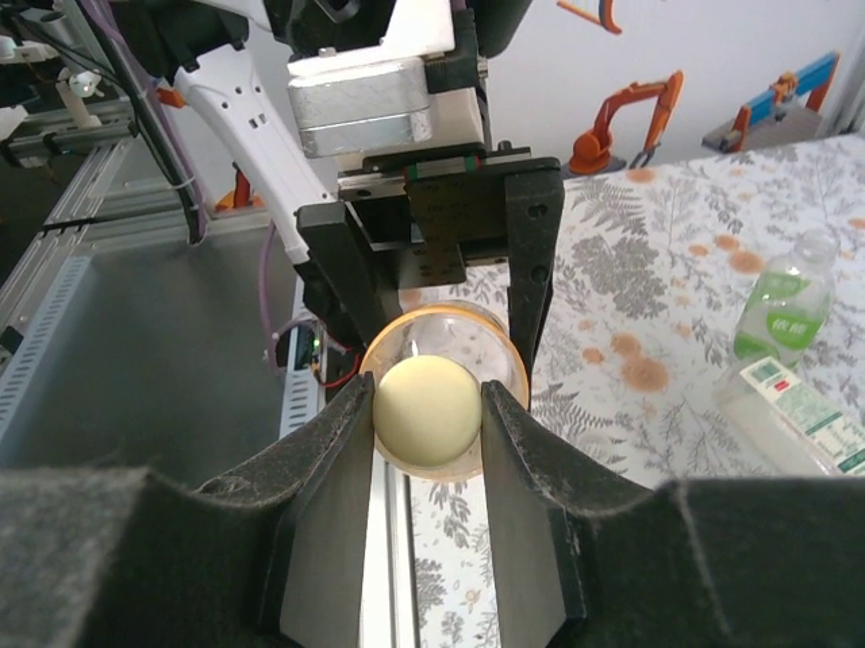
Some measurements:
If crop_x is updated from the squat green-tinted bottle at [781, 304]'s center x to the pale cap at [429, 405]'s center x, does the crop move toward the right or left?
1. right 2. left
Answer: 2. left
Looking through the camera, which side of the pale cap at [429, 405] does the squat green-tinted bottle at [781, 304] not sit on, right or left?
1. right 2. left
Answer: 2. left
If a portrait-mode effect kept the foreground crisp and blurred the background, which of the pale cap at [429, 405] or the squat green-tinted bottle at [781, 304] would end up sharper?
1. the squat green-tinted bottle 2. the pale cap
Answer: 2. the pale cap
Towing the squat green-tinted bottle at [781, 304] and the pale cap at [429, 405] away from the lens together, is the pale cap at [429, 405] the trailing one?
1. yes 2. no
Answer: 1. yes
